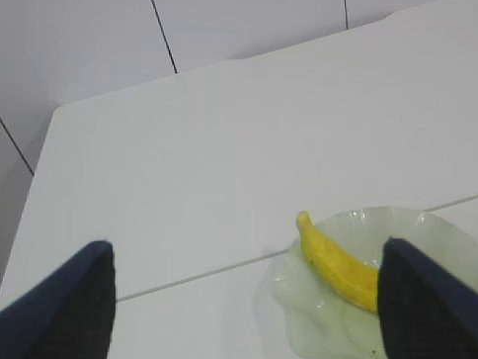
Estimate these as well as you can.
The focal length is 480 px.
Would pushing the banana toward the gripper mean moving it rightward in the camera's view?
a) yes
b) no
b
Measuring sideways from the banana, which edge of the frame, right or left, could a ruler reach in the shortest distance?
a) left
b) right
b
